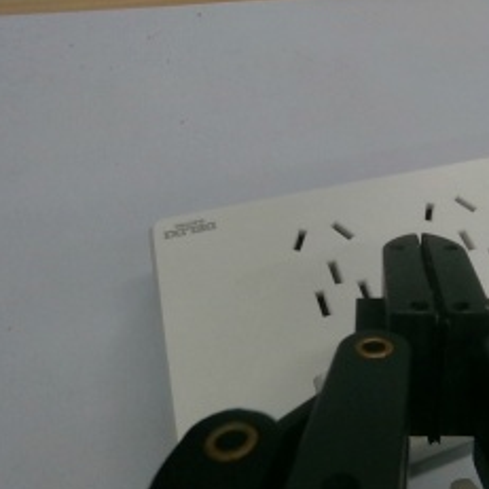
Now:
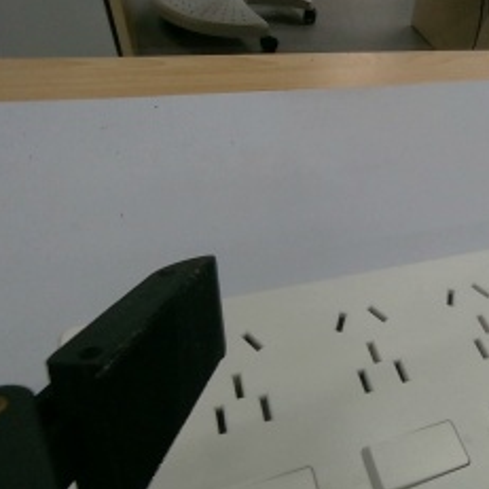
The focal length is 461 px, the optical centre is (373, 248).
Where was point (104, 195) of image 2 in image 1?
[161, 103]
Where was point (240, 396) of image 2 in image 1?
[338, 282]
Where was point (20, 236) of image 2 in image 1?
[84, 144]
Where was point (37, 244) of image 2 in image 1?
[102, 151]
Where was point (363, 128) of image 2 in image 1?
[415, 31]
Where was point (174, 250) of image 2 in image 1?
[240, 155]
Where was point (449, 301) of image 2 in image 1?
out of view
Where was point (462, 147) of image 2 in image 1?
out of view
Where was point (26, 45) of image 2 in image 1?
out of view
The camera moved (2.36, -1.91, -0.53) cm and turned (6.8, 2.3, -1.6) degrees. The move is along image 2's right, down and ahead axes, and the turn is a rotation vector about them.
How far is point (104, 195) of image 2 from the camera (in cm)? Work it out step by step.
In image 1: (161, 103)
Lens distortion: small
With the camera's turn undone = (161, 103) rotated by (-6.8, -2.3, 1.6) degrees = (148, 153)
Disparity in x = 148 - 104 = 44 px
Pixels from centre = 148 - 373 = -225 px
Depth = (focal length · move right - pixels from centre · move ahead) / disparity = (461 · 2.36 - (-225) · (-0.53)) / 44 = (1087.96 - 119.25) / 44 = 968.71 / 44 = 22.0 cm
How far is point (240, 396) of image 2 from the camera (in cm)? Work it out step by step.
In image 1: (338, 282)
Lens distortion: small
With the camera's turn undone = (338, 282) rotated by (-6.8, -2.3, 1.6) degrees = (317, 337)
Disparity in x = 317 - 240 = 77 px
Pixels from centre = 317 - 373 = -56 px
Depth = (focal length · move right - pixels from centre · move ahead) / disparity = (461 · 2.36 - (-56) · (-0.53)) / 77 = (1087.96 - 29.68) / 77 = 1058.28 / 77 = 13.7 cm
